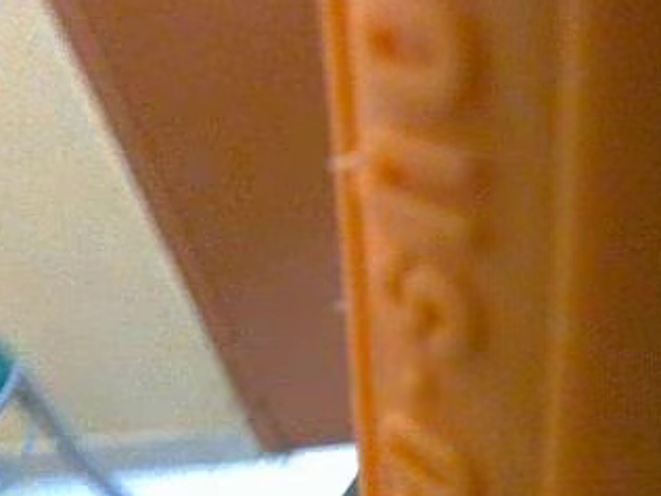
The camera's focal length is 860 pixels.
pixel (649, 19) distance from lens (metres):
0.042
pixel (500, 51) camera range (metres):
0.046
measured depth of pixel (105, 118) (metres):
1.166
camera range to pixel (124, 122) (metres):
1.161
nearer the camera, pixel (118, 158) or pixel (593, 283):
pixel (593, 283)
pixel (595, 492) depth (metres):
0.051
